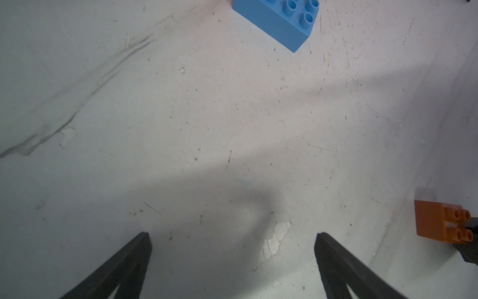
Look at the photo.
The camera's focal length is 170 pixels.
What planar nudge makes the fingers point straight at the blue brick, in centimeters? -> Right 3.7 centimetres and up 11.2 centimetres
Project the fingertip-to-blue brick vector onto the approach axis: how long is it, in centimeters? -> Roughly 9.2 centimetres
